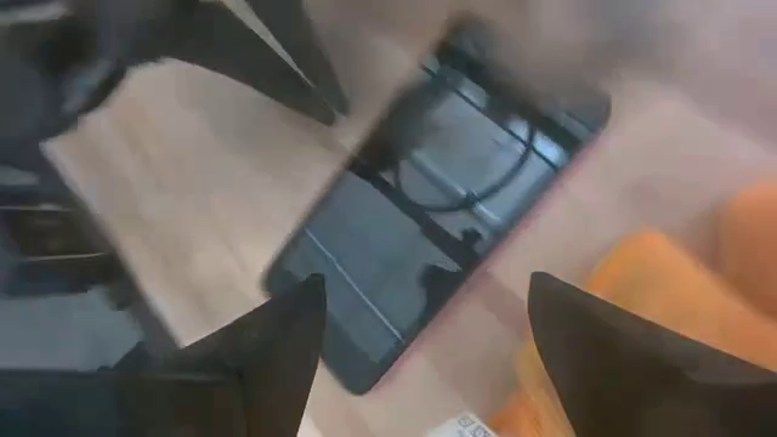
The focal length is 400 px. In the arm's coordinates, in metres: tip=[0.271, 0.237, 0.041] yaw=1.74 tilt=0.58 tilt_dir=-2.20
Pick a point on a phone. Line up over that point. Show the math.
Phone: pixel (425, 219)
Going straight down, the gripper lands at: (470, 273)
Gap right in the picture ≈ -0.019 m
Gap up in the picture ≈ 0.021 m
Picture right, in the arm's axes = (cos(yaw), sin(yaw)) = (cos(1.74), sin(1.74)) = (-0.168, 0.986)
Picture up, in the arm's axes = (-sin(yaw), cos(yaw)) = (-0.986, -0.168)
Move = gap right · picture right + gap up · picture up = -0.019 · (-0.168, 0.986) + 0.021 · (-0.986, -0.168) = (-0.018, -0.022) m
New position = tip + move = (0.271, 0.237) + (-0.018, -0.022) = (0.253, 0.215) m
Length of the move = √((-0.018)² + (-0.022)²) = 0.028 m
Already lined up (within 0.02 m)? 0.028 ≥ 0.02, so no
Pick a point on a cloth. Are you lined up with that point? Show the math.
Cloth: pixel (656, 291)
Going straight down, the gripper lands at: (470, 273)
Gap right in the picture ≈ 0.062 m
Gap up in the picture ≈ -0.004 m
Picture right, in the arm's axes = (cos(yaw), sin(yaw)) = (cos(1.74), sin(1.74)) = (-0.168, 0.986)
Picture up, in the arm's axes = (-sin(yaw), cos(yaw)) = (-0.986, -0.168)
Move = gap right · picture right + gap up · picture up = 0.062 · (-0.168, 0.986) + (-0.004) · (-0.986, -0.168) = (-0.006, 0.062) m
New position = tip + move = (0.271, 0.237) + (-0.006, 0.062) = (0.265, 0.299) m
Length of the move = √((-0.006)² + 0.062²) = 0.062 m
Lined up (within 0.02 m)? 0.062 ≥ 0.02, so no
